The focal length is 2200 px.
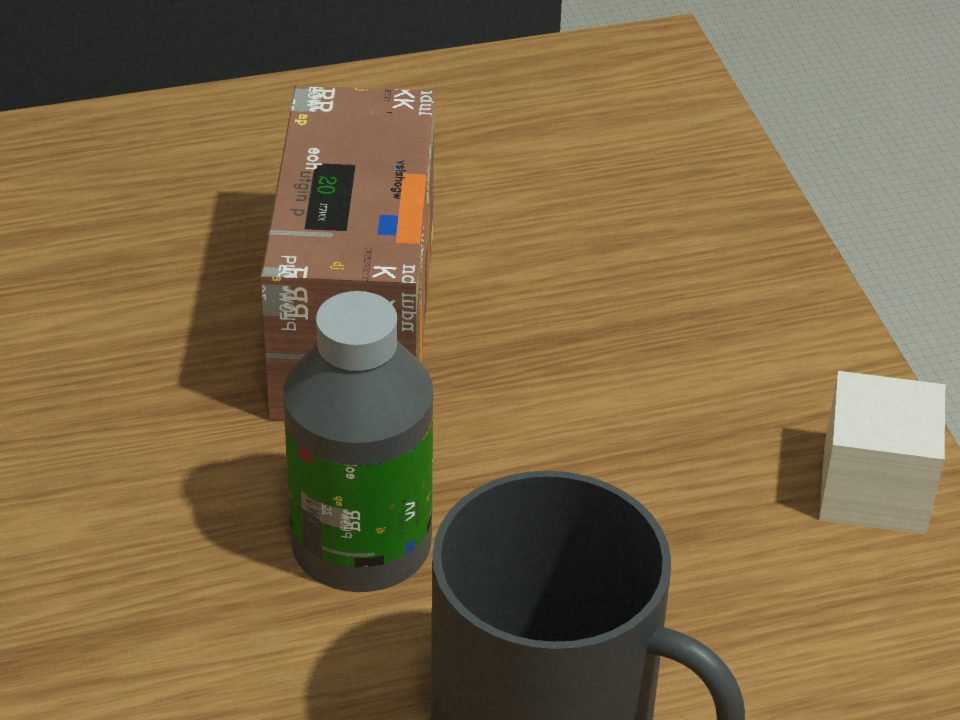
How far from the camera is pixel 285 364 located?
92.4 centimetres

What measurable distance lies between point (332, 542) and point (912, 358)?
4.056 ft

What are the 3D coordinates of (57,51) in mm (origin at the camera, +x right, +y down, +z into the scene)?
(-267, -195, 1386)

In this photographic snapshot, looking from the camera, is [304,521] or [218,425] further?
[218,425]

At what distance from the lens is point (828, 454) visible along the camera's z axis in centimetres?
90.5

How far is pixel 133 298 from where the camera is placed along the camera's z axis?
100.4cm

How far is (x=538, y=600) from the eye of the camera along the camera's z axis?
831 mm

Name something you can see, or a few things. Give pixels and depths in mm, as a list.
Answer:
- block (883, 452): 880 mm
- box (348, 217): 919 mm

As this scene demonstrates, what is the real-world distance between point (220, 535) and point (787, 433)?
248mm

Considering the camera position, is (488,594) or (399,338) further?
(399,338)

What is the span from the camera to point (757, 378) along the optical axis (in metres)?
0.974

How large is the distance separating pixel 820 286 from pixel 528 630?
10.43 inches

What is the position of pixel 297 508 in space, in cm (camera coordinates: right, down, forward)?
(-7.2, 5.8, 86.3)

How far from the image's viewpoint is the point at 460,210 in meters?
1.056

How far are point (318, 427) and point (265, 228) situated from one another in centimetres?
24.1

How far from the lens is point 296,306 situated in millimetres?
902

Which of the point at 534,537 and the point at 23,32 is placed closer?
the point at 534,537

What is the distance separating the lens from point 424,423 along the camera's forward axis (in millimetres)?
835
